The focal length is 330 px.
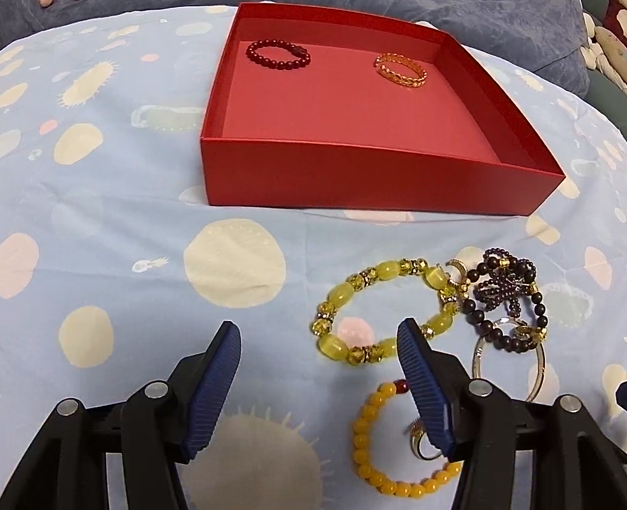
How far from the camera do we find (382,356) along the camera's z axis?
0.150 metres

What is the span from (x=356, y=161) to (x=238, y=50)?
0.733 ft

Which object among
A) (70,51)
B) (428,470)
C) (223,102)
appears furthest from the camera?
(70,51)

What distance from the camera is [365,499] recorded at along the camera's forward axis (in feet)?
0.379

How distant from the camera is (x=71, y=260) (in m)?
0.149

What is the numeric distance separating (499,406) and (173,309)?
0.142 m

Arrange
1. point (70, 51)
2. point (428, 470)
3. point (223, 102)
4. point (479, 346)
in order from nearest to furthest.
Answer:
point (428, 470) → point (479, 346) → point (223, 102) → point (70, 51)

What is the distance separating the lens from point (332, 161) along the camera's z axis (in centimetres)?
15.6

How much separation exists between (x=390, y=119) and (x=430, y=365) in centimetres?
22.1

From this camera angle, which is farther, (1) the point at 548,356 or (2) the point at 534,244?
(2) the point at 534,244

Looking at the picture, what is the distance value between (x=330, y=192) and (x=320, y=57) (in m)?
0.205

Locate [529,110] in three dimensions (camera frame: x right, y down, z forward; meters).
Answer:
(0.292, -0.191, 0.337)

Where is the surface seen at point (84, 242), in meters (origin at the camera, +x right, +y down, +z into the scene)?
(-0.132, -0.005, 0.155)

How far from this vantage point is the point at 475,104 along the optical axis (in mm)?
272

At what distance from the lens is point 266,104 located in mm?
235

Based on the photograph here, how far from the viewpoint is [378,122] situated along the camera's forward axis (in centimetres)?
24.5

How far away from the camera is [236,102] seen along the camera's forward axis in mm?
231

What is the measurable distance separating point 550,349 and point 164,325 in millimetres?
228

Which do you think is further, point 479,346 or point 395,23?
point 395,23

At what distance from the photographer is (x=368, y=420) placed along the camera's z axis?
0.134 m

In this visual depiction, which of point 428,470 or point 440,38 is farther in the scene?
point 440,38

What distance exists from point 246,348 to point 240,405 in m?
0.027

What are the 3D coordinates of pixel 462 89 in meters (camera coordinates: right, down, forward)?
(0.159, -0.175, 0.289)
